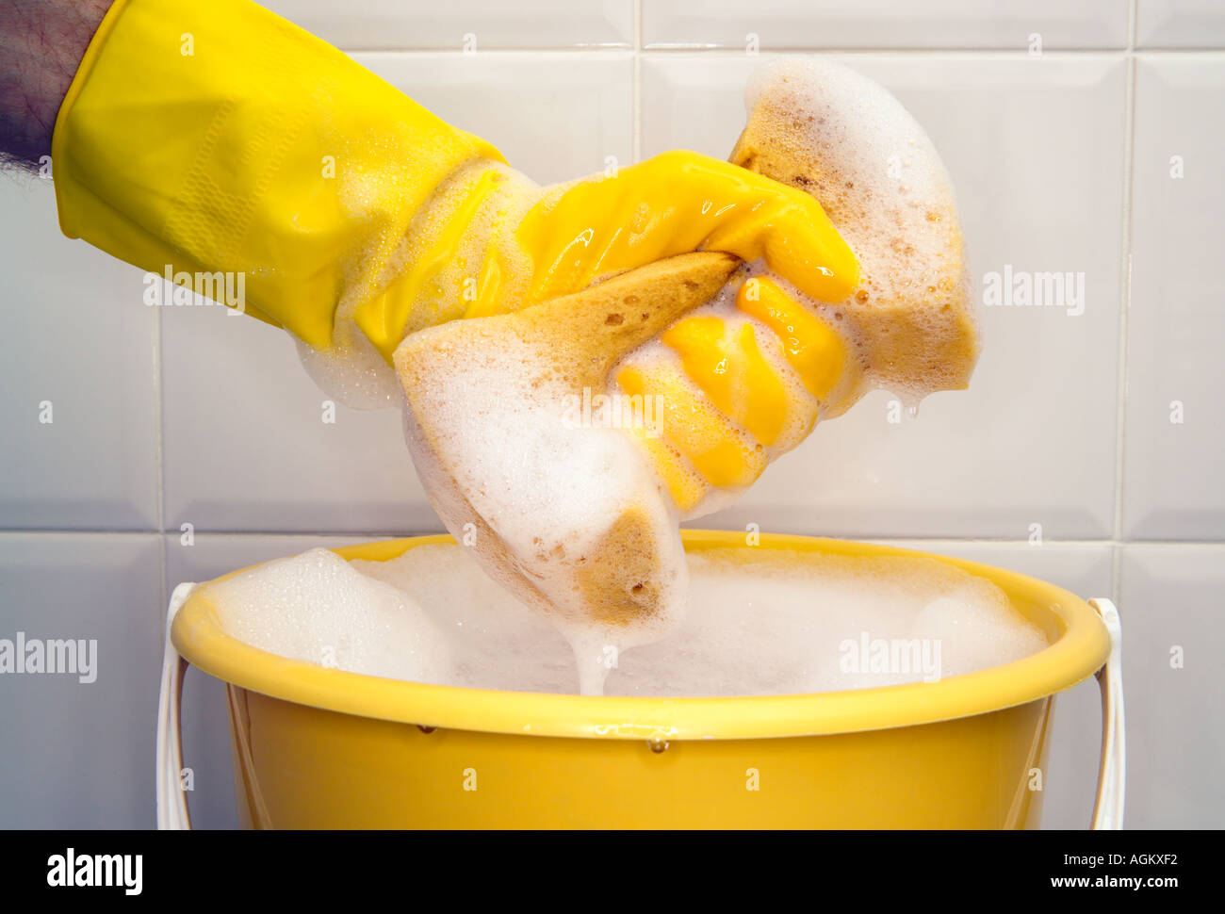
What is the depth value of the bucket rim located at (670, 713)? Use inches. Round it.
15 inches

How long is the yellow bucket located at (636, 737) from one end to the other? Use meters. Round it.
0.28 meters

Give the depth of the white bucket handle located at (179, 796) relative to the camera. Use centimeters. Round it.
47 centimeters

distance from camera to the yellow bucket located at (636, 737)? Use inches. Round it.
15 inches

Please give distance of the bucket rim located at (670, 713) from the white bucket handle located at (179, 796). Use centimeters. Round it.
20 centimeters

